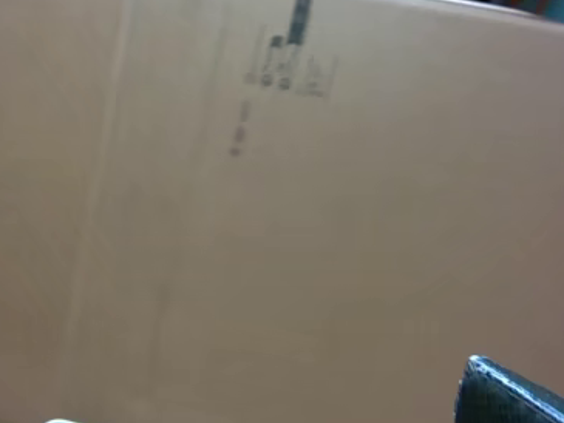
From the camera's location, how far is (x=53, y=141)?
700 millimetres

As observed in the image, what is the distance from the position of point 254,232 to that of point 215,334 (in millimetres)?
161

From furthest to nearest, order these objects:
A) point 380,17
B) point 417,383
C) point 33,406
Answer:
1. point 33,406
2. point 417,383
3. point 380,17

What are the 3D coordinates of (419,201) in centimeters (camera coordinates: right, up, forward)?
(17.2, 1.3, 67.2)

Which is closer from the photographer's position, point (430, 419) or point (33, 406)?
point (430, 419)

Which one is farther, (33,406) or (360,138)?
(33,406)

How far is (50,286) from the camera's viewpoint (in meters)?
0.734

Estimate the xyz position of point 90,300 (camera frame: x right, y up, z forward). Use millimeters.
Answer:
(-291, -135, 731)

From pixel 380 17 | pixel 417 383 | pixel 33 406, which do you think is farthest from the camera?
pixel 33 406

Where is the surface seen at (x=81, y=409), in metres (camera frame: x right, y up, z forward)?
(-0.317, -0.314, 0.759)

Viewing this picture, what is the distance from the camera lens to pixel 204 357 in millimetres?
727

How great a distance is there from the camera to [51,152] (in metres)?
0.703

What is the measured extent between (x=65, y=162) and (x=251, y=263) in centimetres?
31.0

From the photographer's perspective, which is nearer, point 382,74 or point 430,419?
point 382,74

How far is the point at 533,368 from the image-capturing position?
2.259 feet

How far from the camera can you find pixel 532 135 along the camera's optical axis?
0.651 meters

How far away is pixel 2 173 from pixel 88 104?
0.596 feet

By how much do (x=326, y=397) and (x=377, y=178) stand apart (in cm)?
31.1

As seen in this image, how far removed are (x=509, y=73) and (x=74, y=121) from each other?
575 millimetres

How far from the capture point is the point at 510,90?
25.46 inches

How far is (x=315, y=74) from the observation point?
0.660 metres

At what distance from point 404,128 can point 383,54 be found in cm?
9.7

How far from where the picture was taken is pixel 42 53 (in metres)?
0.682
